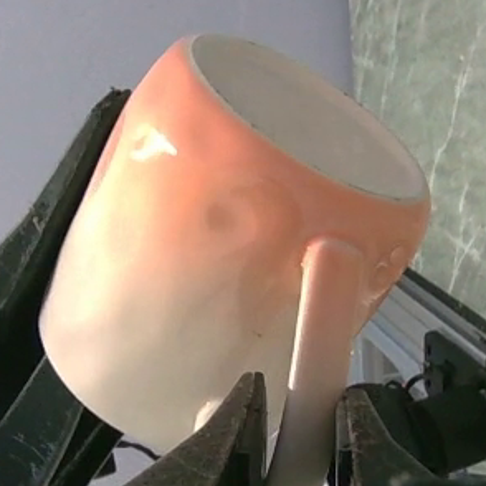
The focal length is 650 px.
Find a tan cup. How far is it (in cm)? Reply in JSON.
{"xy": [250, 220], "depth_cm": 14.4}
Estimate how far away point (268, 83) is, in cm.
17.0
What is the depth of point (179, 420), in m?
0.17
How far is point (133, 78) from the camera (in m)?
0.58
